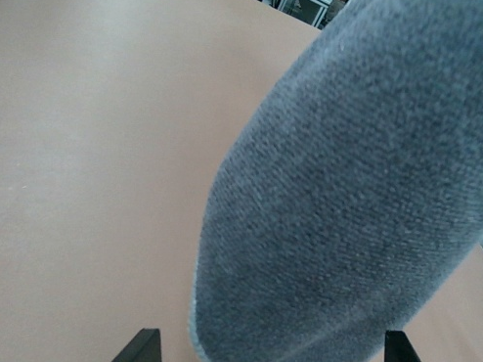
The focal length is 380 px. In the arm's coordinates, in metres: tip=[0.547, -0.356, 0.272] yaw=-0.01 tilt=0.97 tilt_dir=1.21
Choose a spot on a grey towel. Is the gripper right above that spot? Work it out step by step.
Grey towel: pixel (378, 158)
Going straight down, the gripper lands at: (253, 360)
Offset right in the picture ≈ 0.002 m
Offset up in the picture ≈ 0.029 m
Picture right, in the arm's axes = (cos(yaw), sin(yaw)) = (cos(-0.01), sin(-0.01)) = (1.000, -0.010)
Picture up, in the arm's axes = (-sin(yaw), cos(yaw)) = (0.010, 1.000)
Move = offset right · picture right + offset up · picture up = 0.002 · (1.000, -0.010) + 0.029 · (0.010, 1.000) = (0.002, 0.029) m
Goal = tip + move = (0.547, -0.356) + (0.002, 0.029) = (0.549, -0.327) m
Distance to move = √(0.002² + 0.029²) = 0.029 m
Lined up (within 0.02 m)? 0.029 ≥ 0.02, so no
